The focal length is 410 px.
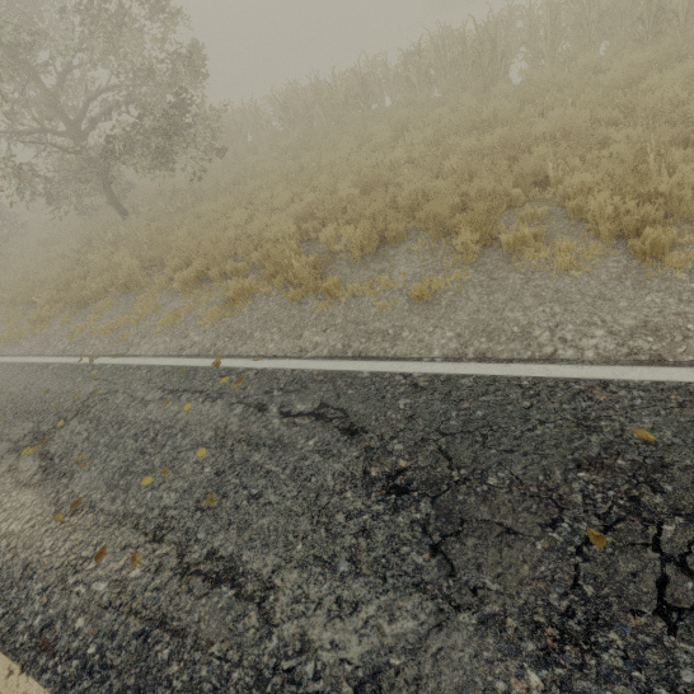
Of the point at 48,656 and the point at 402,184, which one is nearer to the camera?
the point at 48,656

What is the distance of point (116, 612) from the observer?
3.52 m

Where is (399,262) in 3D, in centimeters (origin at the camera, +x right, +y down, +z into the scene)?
(84, -136, 646)

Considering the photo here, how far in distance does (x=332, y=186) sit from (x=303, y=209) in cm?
145

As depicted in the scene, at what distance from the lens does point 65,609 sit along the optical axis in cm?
371

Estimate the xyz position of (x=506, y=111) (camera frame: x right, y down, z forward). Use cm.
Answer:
(350, -520, 876)

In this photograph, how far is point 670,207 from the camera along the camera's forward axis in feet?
16.2

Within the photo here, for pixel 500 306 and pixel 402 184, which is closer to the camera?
pixel 500 306

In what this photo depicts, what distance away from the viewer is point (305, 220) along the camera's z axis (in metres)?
8.98

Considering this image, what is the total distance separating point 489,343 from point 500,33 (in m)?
11.0

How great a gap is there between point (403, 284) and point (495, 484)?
130 inches

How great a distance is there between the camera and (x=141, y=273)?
10232 millimetres

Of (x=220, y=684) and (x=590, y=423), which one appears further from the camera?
(x=590, y=423)

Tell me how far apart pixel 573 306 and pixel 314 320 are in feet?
11.2

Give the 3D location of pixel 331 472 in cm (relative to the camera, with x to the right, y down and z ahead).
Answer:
(-15, 115, 381)

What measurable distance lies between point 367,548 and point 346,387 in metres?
1.80

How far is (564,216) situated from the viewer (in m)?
5.77

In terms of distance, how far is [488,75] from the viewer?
10.9m

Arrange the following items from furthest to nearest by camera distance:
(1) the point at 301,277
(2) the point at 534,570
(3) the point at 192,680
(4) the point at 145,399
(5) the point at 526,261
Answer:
(1) the point at 301,277 > (4) the point at 145,399 > (5) the point at 526,261 > (3) the point at 192,680 > (2) the point at 534,570

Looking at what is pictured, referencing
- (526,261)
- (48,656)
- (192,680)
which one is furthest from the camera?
(526,261)

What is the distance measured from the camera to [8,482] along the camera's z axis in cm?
546

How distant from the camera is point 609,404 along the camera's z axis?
11.1ft
